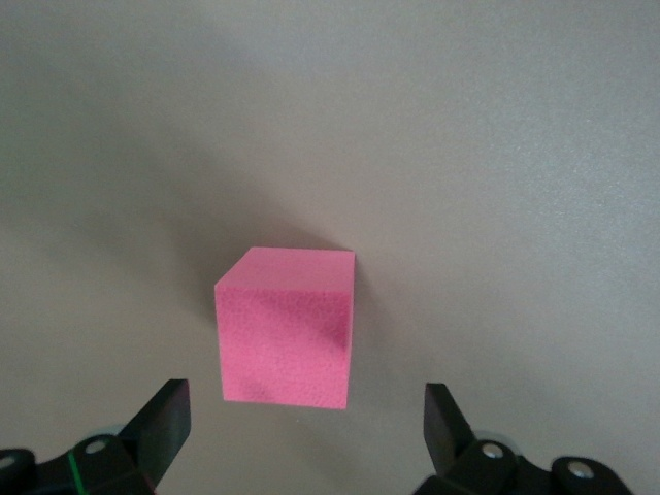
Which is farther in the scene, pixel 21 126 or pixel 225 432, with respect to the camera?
pixel 225 432

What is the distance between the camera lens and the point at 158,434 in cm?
12.3

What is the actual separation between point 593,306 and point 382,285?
0.118 metres

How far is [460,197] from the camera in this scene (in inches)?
8.19

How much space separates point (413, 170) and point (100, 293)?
20.0cm

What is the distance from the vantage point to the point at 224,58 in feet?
0.644

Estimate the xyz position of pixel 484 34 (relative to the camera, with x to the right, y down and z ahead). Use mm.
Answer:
(70, -101, 184)

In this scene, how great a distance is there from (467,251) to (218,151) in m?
0.144

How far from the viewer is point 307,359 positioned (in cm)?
17.2

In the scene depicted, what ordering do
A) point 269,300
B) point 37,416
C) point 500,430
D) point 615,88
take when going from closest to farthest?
point 269,300 < point 615,88 < point 500,430 < point 37,416

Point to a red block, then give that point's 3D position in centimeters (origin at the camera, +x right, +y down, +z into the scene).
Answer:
[286,328], at (-2.0, 3.2, 16.9)

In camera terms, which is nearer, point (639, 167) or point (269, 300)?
point (269, 300)

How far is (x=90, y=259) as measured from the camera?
0.237 metres

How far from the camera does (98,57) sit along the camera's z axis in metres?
0.201

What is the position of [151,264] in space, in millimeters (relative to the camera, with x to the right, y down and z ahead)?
(-107, 7, 235)

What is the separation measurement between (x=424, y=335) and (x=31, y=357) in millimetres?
256

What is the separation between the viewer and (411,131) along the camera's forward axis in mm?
200

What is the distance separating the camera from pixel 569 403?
242 mm
